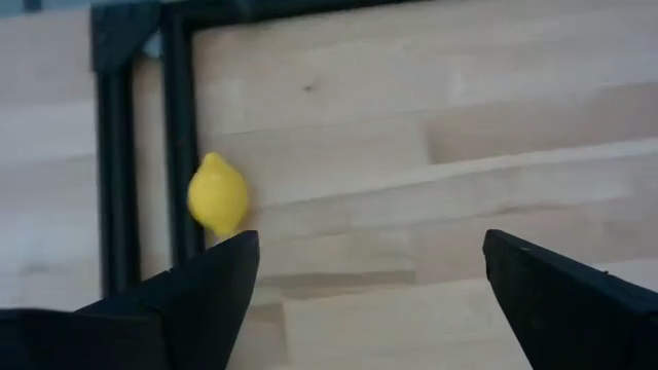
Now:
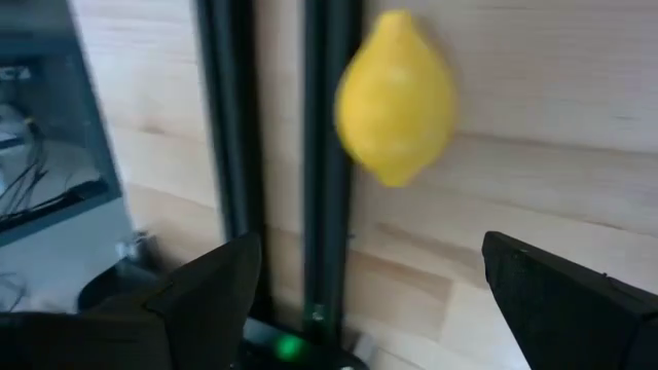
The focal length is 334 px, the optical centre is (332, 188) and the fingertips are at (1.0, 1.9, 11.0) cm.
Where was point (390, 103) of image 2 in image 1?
[215, 190]
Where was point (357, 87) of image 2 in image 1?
[197, 185]
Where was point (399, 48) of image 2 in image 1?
[215, 167]
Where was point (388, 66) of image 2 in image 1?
[211, 173]
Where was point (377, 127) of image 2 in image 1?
[211, 202]
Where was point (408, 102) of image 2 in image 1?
[223, 188]
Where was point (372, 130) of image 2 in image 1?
[208, 204]
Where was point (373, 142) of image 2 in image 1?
[210, 210]
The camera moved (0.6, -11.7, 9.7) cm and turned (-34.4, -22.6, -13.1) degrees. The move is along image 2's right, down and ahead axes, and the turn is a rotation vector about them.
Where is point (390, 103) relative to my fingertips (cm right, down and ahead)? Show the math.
Match in image 1: (215, 190)
Lens distortion: small
Without the rotation = (215, 190) rotated by (34.4, 22.6, 13.1) degrees = (374, -49)
Disparity in y = -49 - 103 = -152 px
Pixels from centre = -49 - 188 = -237 px
Depth = (focal length * move down - pixels from centre * move ahead) / disparity = (334 * (-11.7) - (-237) * 9.7) / (-152) = (-3907.8 - (-2298.9)) / (-152) = -1608.9 / (-152) = 10.6 cm
Right of the camera = (x - centre x) * depth / focal length = (390 - 332) * 10.6 / 334 = 1.8 cm
Down from the camera = (y - centre y) * depth / focal length = (103 - 188) * 10.6 / 334 = -2.7 cm
From the fingertips = (right, down, depth) - fingertips = (1.8, -2.7, 10.6) - (1.0, 1.9, 11.0) = (0.8, -4.6, -0.4) cm
Would closing now pinch that exact spot? no
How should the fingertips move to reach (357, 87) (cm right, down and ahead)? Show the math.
Match in image 1: (197, 185)
Lens distortion: small
Without the rotation = (197, 185) rotated by (34.4, 22.6, 13.1) degrees = (355, -58)
Disparity in y = -58 - 87 = -145 px
Pixels from centre = -58 - 188 = -246 px
Depth = (focal length * move down - pixels from centre * move ahead) / disparity = (334 * (-11.7) - (-246) * 9.7) / (-145) = (-3907.8 - (-2386.2)) / (-145) = -1521.6 / (-145) = 10.5 cm
Right of the camera = (x - centre x) * depth / focal length = (357 - 332) * 10.5 / 334 = 0.8 cm
Down from the camera = (y - centre y) * depth / focal length = (87 - 188) * 10.5 / 334 = -3.2 cm
From the fingertips = (right, down, depth) - fingertips = (0.8, -3.2, 10.5) - (1.0, 1.9, 11.0) = (-0.2, -5.1, -0.5) cm
Would closing now pinch that exact spot? no
